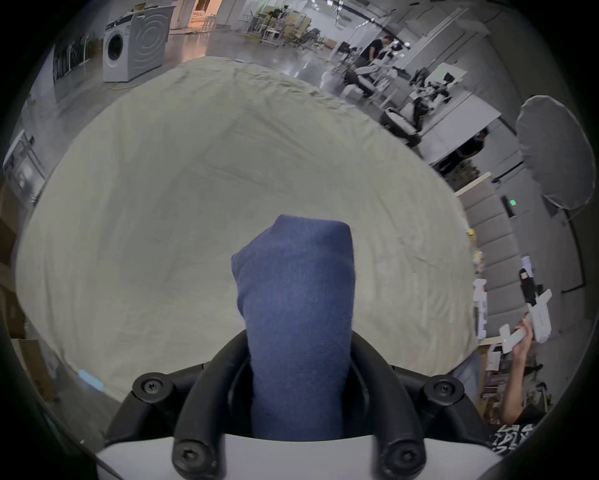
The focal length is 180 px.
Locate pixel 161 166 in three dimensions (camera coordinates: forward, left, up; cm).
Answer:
(25.1, 26.1, 13.9)

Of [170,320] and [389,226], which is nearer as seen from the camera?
[170,320]

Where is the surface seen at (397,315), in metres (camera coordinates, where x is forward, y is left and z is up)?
(0.357, -0.232, -0.178)

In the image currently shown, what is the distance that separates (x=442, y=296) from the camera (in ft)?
1.61

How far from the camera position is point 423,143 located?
2531mm

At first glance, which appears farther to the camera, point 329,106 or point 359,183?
point 329,106

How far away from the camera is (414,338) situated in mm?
360

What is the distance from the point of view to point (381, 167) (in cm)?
58.4

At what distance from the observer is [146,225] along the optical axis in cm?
21.1

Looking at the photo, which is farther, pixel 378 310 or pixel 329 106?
pixel 329 106

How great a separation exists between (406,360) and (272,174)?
54.5cm

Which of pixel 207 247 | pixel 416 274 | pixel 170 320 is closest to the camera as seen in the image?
pixel 170 320

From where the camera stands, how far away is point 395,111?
208.6 centimetres

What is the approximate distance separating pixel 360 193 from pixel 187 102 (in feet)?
1.82

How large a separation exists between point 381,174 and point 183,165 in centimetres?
59.1

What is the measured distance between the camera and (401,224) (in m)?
0.49

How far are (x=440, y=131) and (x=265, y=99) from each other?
3.47 m

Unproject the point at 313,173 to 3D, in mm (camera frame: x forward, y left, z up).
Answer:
(402, -32, 157)

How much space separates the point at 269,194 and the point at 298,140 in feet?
0.70

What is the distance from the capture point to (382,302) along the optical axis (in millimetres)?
351

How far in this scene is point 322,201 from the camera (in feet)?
1.25

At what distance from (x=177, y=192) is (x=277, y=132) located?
0.974 feet

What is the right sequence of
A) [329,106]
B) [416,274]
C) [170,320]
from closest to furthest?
[170,320], [416,274], [329,106]
